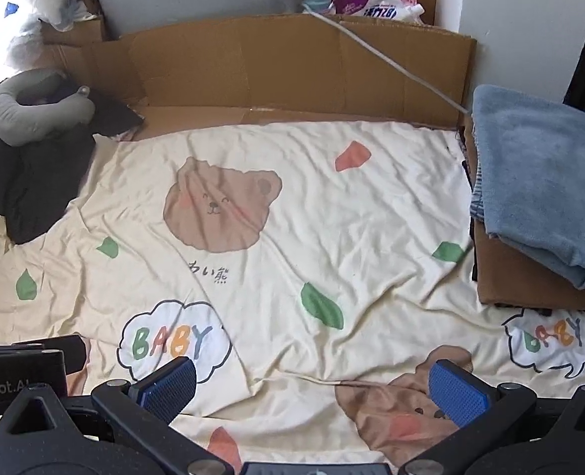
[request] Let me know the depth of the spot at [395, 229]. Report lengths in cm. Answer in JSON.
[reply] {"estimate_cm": 54.3}
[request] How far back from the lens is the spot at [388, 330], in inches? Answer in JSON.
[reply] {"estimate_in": 17.8}
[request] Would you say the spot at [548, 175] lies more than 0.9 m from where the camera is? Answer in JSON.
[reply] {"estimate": false}
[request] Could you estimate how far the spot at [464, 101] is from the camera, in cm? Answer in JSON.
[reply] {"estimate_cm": 61.8}
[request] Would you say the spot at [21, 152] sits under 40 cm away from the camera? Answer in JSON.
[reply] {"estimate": false}
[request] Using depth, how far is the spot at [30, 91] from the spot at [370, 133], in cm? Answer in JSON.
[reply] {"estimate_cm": 80.6}
